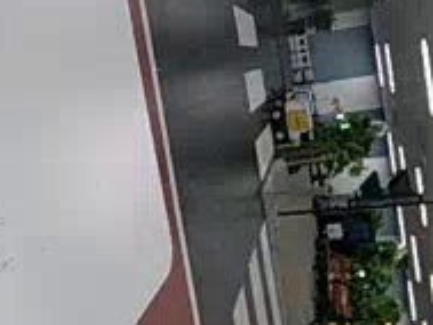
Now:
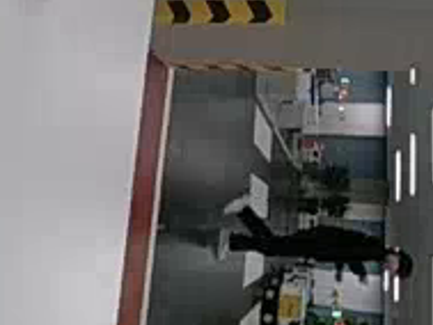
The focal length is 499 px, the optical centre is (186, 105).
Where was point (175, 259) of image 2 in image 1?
[180, 100]
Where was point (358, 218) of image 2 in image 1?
[345, 27]
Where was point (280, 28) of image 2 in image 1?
out of view
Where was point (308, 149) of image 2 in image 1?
out of view
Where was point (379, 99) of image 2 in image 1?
out of view
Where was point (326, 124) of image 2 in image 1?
out of view
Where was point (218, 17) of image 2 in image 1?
out of view
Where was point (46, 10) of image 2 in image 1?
out of view
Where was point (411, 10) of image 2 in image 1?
out of view
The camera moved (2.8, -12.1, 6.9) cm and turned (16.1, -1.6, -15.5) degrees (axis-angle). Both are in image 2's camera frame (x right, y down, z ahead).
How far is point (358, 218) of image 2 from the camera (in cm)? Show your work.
Match in image 1: (345, 27)
Lens distortion: small
Corrected for the turn = (345, 27) rotated by (-16.1, 1.6, 15.5) degrees = (358, 215)
Shift in y = 215 − 218 = -3 px, too small to triangulate
Estimated depth ≈ 1314.6 cm
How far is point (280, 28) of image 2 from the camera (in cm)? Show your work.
Match in image 1: out of view, so can't triangulate
Estimated depth ≈ 237.3 cm
